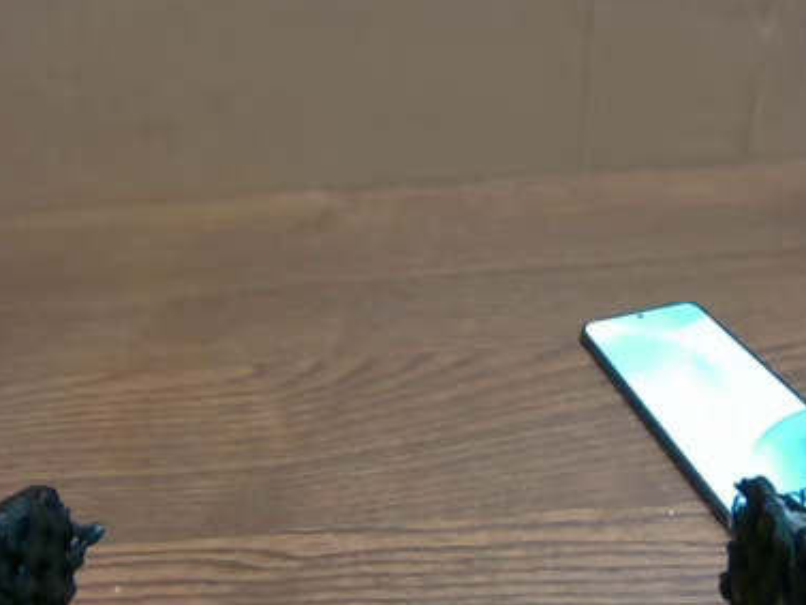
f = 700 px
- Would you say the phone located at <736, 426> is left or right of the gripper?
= right
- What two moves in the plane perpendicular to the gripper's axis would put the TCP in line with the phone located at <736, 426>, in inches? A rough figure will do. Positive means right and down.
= (6, 5)
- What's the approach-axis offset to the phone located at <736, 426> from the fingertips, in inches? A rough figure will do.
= 7
